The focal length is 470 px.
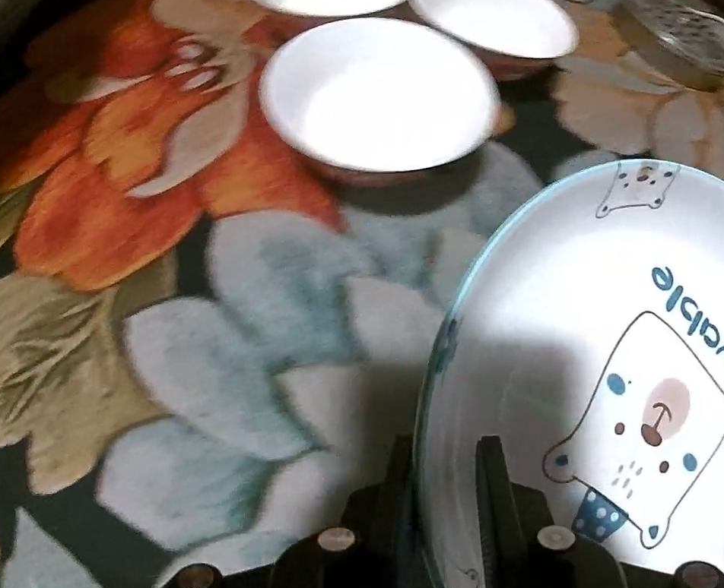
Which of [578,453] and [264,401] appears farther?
[264,401]

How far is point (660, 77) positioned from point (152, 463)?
47.7 cm

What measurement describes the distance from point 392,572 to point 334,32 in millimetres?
249

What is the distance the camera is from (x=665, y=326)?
138 millimetres

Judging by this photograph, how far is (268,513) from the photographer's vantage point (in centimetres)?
18.1

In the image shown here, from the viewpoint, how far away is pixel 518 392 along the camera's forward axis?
129 mm

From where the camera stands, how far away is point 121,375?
0.20 m

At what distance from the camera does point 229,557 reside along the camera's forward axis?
0.17m

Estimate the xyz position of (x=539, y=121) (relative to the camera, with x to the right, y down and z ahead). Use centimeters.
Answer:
(11.4, -11.9, 28.3)

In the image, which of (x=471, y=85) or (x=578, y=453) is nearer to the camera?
(x=578, y=453)

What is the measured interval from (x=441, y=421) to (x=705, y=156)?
0.35 metres

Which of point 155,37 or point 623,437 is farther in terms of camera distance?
point 155,37

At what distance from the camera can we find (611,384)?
13.3 cm

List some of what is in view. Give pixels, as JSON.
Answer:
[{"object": "round glass lid", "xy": [676, 30]}]

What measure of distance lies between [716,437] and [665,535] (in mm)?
43

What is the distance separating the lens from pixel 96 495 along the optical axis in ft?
0.58

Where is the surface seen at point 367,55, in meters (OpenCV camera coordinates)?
(-0.002, -0.134, 0.240)

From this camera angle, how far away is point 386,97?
0.25 meters
